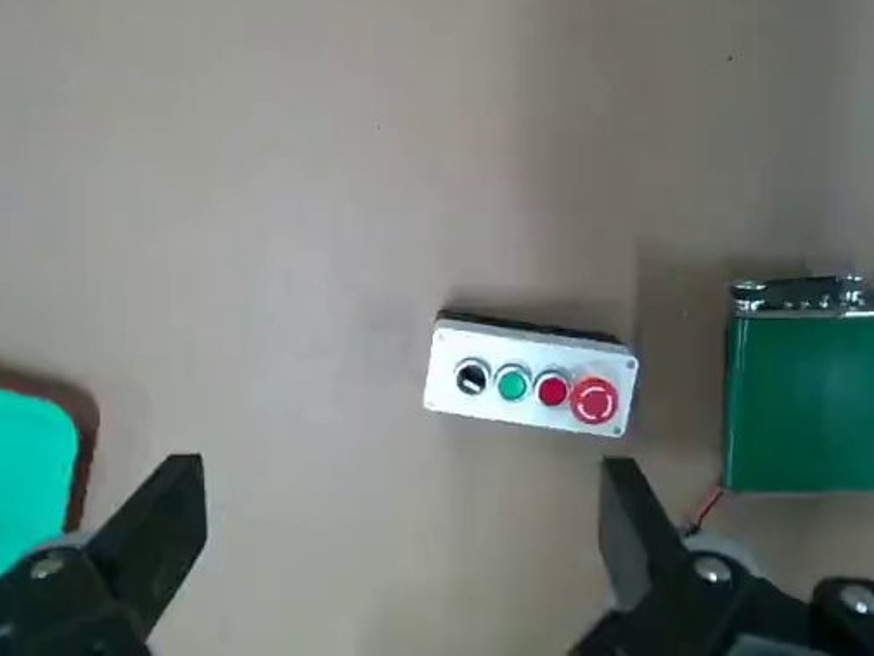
How wide do my fingers need to spread to hold the round red button at (596, 397)? 36mm.
Distance of the round red button at (596, 397) from the lens? 533mm.
Depth estimate for the control box, please. 544mm.
